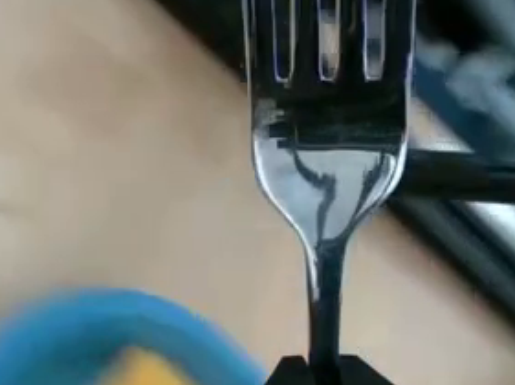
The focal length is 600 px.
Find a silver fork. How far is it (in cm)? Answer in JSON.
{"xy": [325, 83], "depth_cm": 9.1}
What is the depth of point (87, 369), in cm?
20.3
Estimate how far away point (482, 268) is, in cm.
41.5
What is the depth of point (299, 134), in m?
0.09
